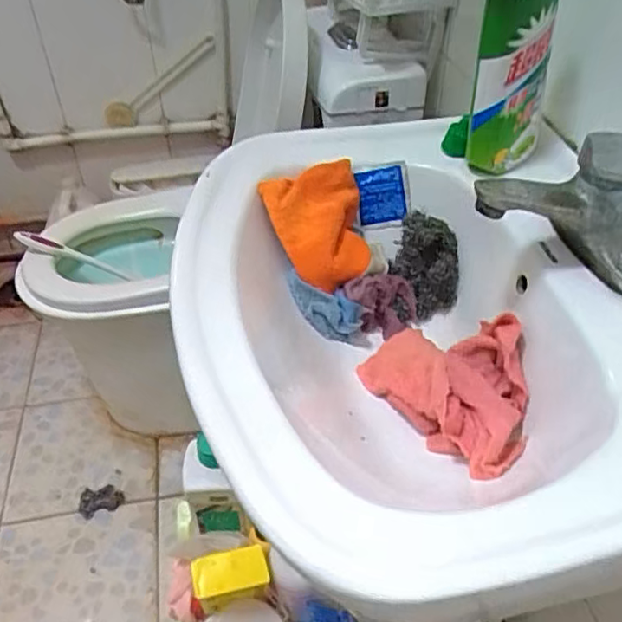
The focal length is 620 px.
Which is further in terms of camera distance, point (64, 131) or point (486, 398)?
point (64, 131)

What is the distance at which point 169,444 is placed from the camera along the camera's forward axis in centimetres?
131.3

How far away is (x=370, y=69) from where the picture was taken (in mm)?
924

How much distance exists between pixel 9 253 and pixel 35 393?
1.749 ft

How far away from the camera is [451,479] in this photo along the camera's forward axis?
49.0 centimetres

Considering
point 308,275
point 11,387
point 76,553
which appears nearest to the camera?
point 308,275

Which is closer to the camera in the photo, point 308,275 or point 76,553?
point 308,275

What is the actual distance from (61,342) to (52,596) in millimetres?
626

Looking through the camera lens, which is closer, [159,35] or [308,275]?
[308,275]

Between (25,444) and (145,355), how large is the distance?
15.04 inches

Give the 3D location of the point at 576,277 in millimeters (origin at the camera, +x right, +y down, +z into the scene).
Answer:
(210, -26, 489)

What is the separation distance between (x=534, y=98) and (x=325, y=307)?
280 mm

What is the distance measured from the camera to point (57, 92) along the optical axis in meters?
1.535

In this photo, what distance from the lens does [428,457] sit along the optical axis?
51.7 cm

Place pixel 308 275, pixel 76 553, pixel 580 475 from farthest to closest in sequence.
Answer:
pixel 76 553 > pixel 308 275 > pixel 580 475

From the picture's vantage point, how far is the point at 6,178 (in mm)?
1639

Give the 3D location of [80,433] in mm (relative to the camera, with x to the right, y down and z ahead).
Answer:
(-499, 265, 1336)

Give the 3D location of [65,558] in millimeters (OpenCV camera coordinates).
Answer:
(-452, 456, 1137)

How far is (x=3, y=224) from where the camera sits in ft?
5.585

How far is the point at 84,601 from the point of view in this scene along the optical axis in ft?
3.544

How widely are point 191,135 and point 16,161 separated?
1.496 ft

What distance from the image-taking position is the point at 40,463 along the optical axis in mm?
1299

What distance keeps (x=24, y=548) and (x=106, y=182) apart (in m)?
0.870
